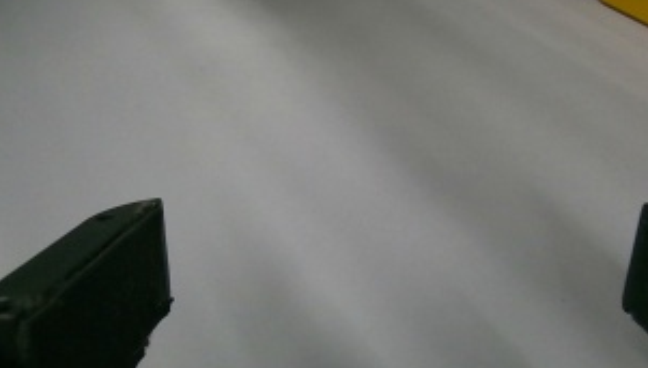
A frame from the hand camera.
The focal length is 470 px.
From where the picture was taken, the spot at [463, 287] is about 5.4 inches away.
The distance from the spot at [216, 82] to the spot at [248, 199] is 2.4 inches.
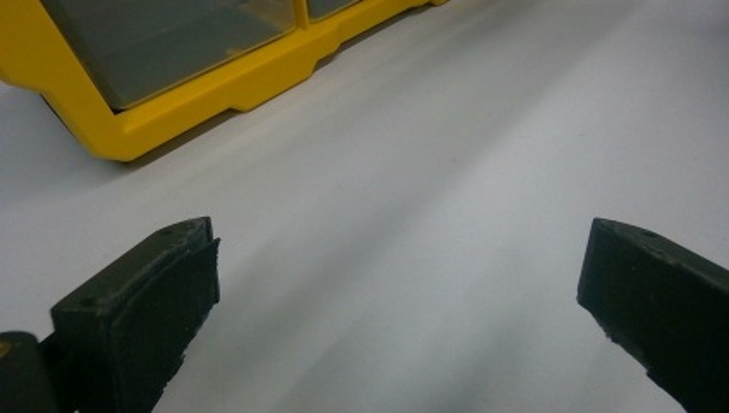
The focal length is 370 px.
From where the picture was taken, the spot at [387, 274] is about 5.9 inches away.
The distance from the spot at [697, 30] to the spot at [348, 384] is 13.6 inches.
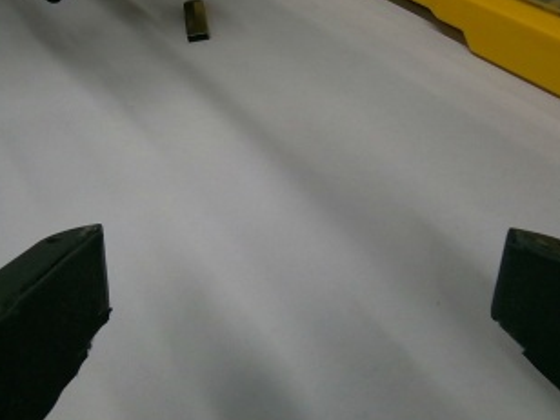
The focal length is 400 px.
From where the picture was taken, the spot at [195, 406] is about 4.8 inches away.
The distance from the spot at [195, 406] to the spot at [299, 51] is 6.9 inches.
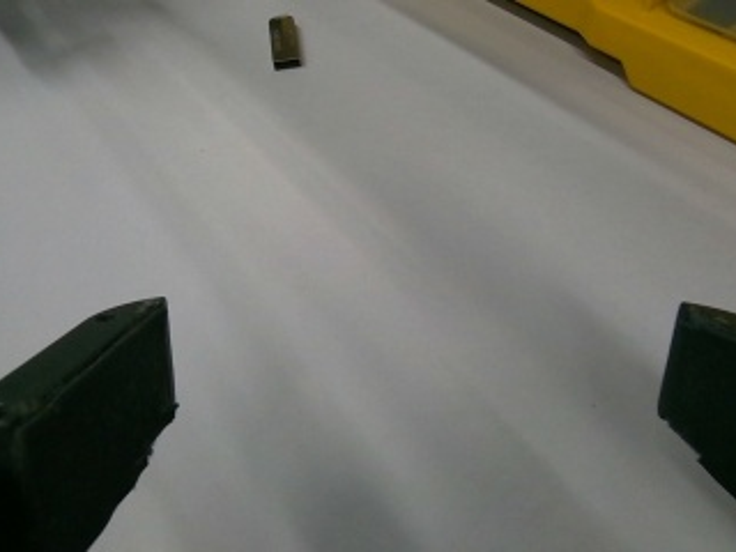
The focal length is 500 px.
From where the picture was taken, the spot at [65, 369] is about 2.4 inches away.
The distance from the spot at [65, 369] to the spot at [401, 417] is 3.6 inches.
